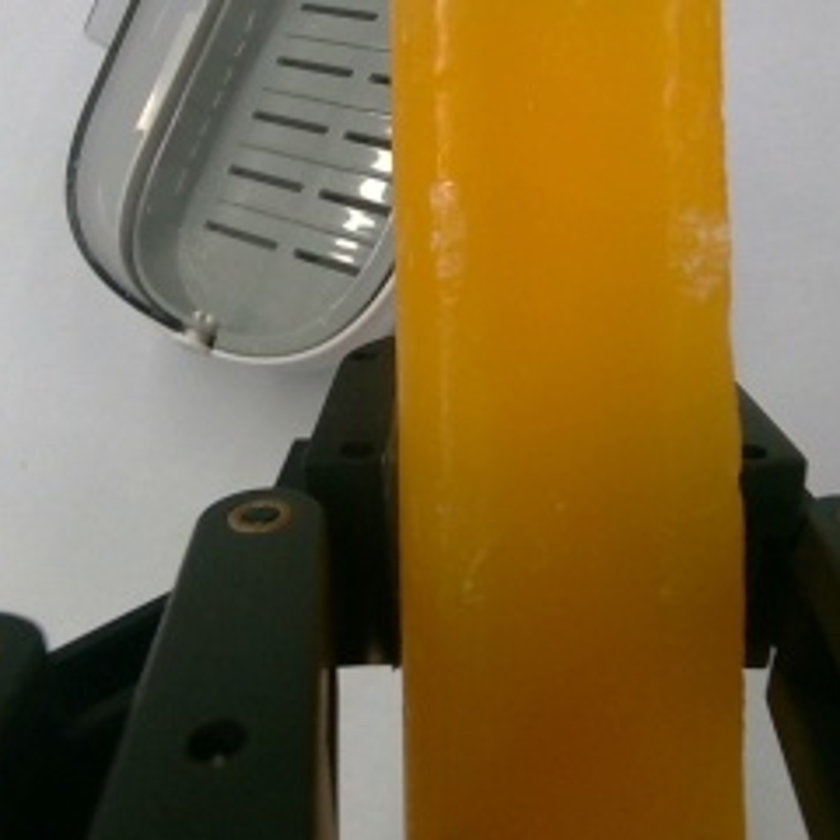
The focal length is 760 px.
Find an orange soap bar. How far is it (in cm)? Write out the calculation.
Location: (572, 554)
Edges: (399, 422), (735, 417)
Apparent size = sqrt((735 - 399)^2 + (422 - 417)^2) = 336 px
Physical size: about 3.3 cm
Depth = focal length * physical size / apparent size = 760 * 3.3 / 336 = 7.5 cm
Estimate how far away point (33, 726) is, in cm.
5.8
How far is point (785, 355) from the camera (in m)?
0.214
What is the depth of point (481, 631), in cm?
7.3
